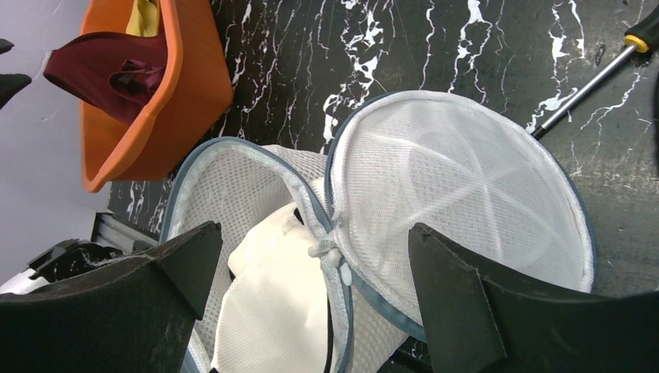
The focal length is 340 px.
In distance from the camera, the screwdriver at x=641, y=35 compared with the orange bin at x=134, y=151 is closer.
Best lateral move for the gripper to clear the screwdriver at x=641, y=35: left.
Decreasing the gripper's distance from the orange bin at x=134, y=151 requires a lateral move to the left.
